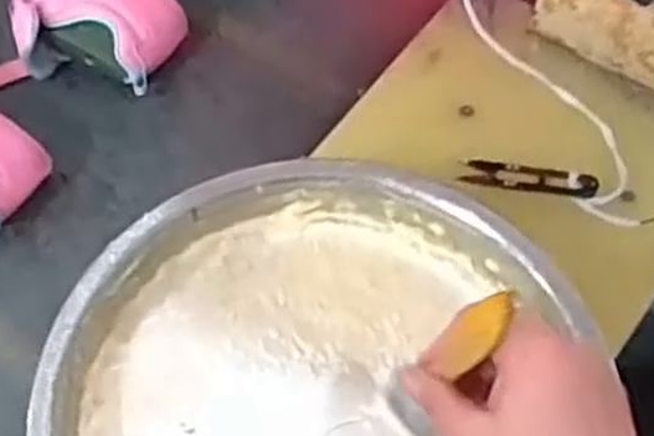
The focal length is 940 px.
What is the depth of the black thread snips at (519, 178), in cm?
72.2
